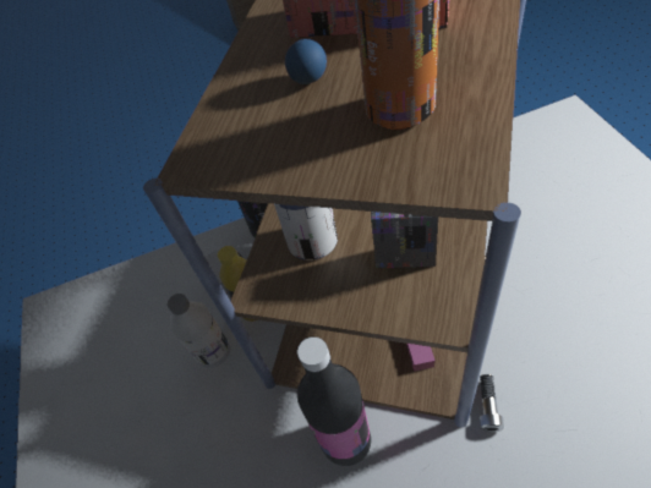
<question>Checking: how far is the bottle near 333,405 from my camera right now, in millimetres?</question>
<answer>About 562 millimeters</answer>
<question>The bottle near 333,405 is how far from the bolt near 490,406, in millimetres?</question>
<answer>About 279 millimeters</answer>
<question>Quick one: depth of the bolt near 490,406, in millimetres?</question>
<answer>About 723 millimeters</answer>
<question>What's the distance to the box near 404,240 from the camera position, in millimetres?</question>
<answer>About 586 millimeters</answer>
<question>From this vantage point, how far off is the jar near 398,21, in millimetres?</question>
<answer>About 363 millimeters</answer>
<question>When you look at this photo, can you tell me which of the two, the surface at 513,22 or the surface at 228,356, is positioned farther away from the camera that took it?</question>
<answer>The surface at 228,356</answer>
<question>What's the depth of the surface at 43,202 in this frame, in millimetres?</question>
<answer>About 2209 millimeters</answer>
